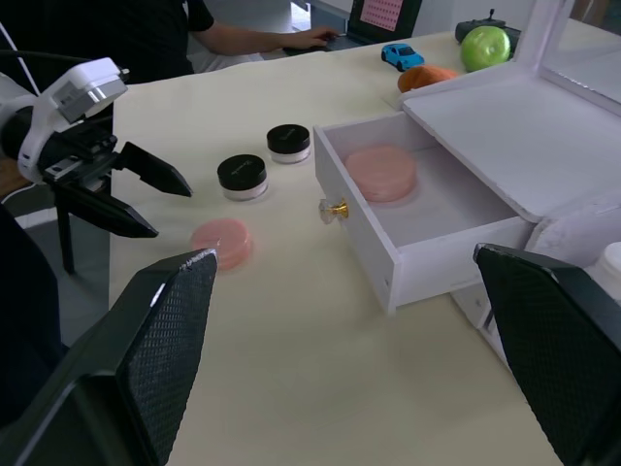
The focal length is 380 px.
Q1. If the compact were put where the laptop is and the laptop where the compact is, would the laptop be moving away from the camera?
A1. No.

Q2. From the camera's view, can you rule out the compact being to the right of the laptop?
A2. Yes.

Q3. Shifting my gaze from the compact to the laptop in this shot, do my eyes move right or left?
A3. Right.

Q4. If the photo is rotated 90 degrees clockwise, which ends up farther left: the compact or the laptop?
A4. The compact.

Q5. If the gripper traveled in a straight line from the camera to each object, which trip would be shorter, the laptop or the compact?
A5. The compact.

